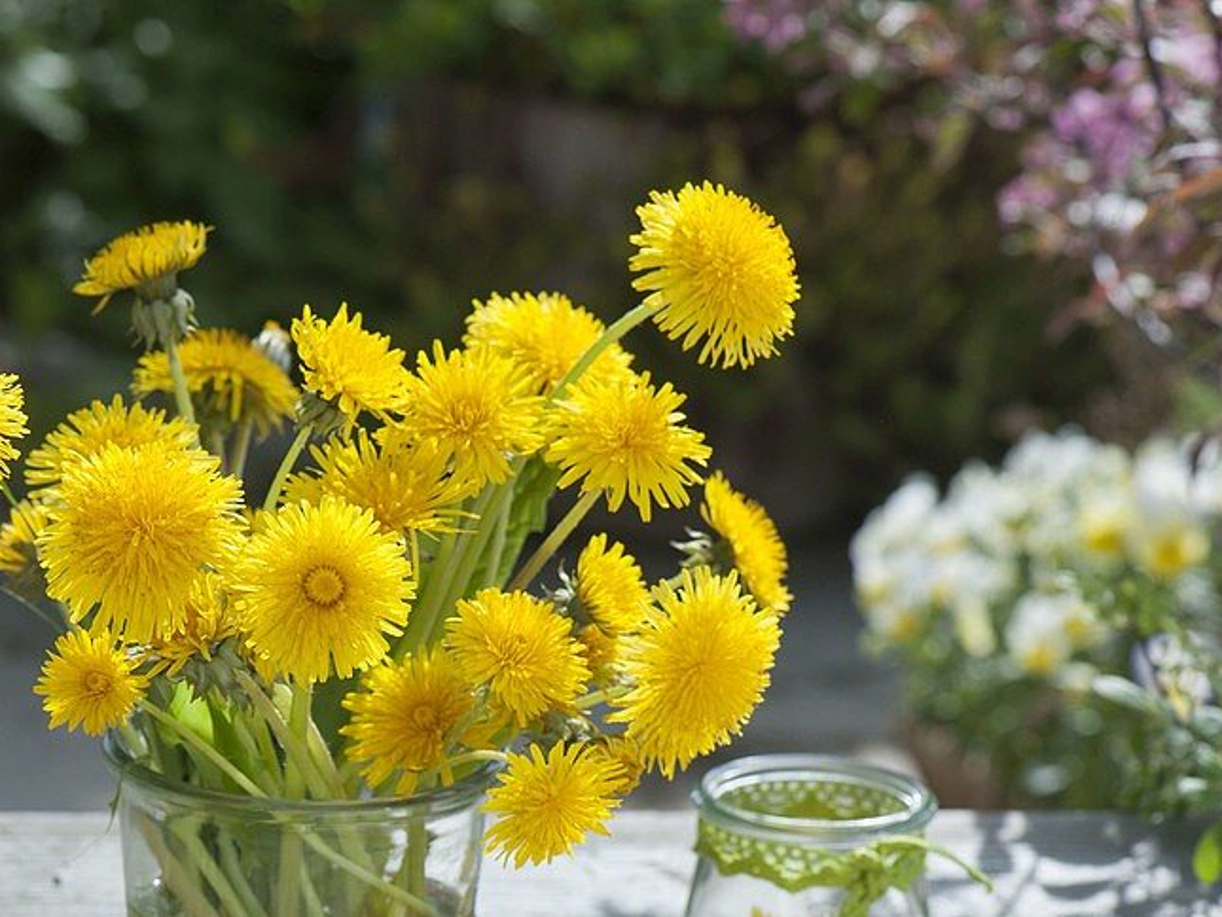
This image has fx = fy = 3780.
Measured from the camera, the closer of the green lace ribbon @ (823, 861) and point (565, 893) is the green lace ribbon @ (823, 861).
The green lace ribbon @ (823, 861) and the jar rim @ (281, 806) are 0.177 metres apart.
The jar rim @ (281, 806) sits 0.887 metres from the camera.
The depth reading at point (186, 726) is 0.889 metres.
